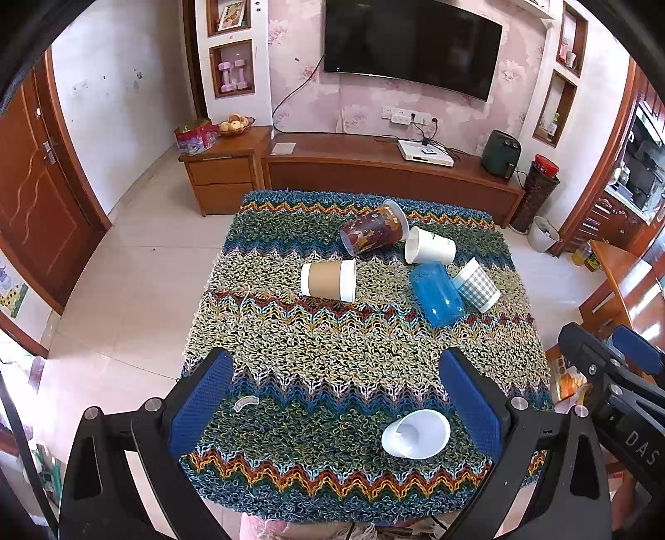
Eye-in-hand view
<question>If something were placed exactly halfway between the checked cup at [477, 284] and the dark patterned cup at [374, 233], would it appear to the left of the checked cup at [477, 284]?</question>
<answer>Yes</answer>
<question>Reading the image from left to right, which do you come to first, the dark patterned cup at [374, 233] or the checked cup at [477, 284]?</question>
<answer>The dark patterned cup</answer>
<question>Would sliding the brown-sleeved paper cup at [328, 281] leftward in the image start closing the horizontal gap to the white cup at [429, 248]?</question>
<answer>No</answer>
